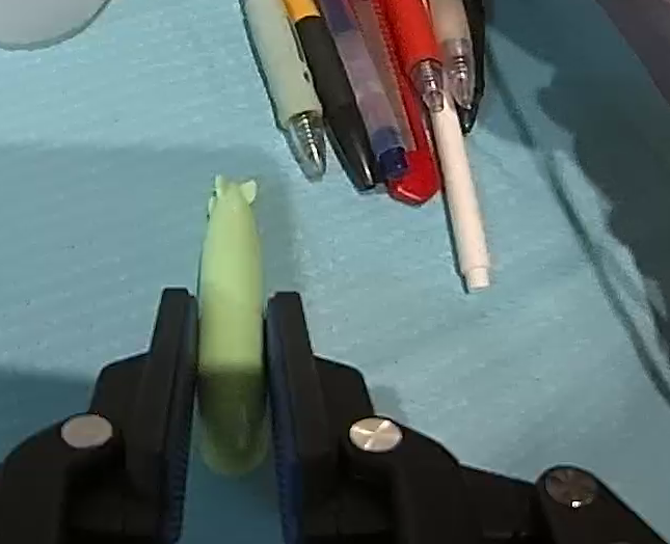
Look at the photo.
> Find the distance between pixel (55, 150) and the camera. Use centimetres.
14.4 cm
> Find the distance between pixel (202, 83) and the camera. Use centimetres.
16.0 cm
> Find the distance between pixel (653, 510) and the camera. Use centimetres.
14.5 cm
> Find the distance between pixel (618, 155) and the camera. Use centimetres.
18.5 cm
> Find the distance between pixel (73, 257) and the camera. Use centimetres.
13.6 cm
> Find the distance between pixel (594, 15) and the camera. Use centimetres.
20.9 cm
